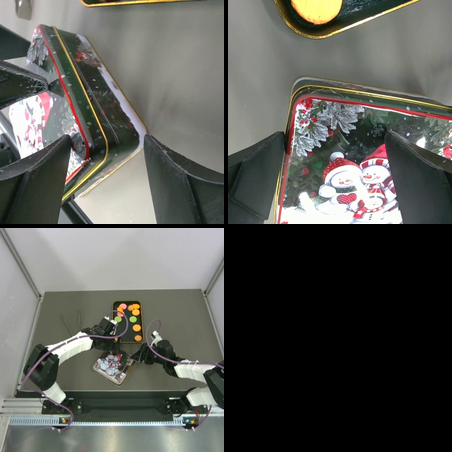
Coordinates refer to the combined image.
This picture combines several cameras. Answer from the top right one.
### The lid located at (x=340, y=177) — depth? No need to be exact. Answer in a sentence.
From the look of it, the lid located at (x=340, y=177) is 6 in from the camera.

